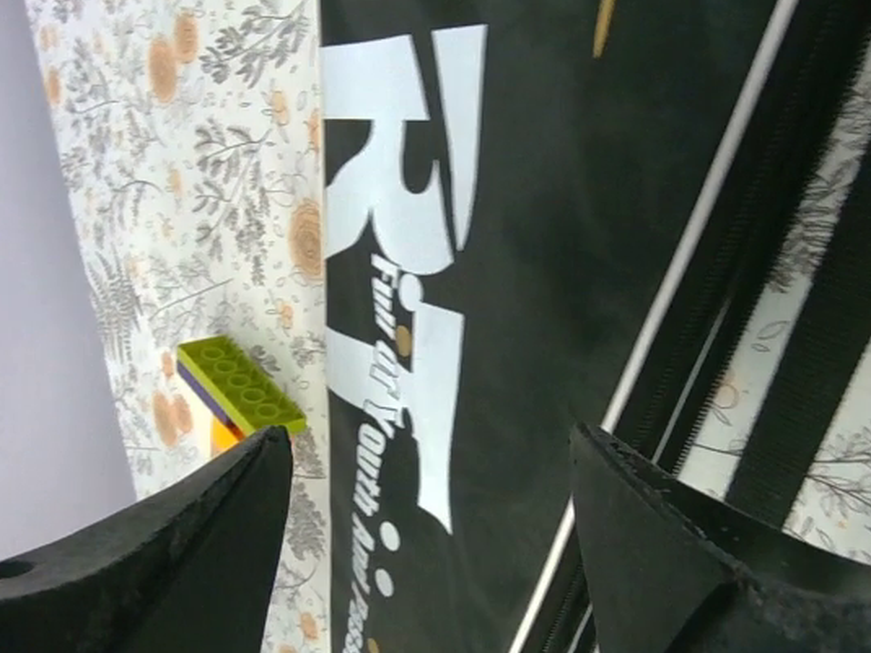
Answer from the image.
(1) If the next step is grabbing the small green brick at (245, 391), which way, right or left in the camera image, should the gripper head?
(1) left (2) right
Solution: 1
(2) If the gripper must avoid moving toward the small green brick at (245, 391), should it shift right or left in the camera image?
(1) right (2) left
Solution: 1
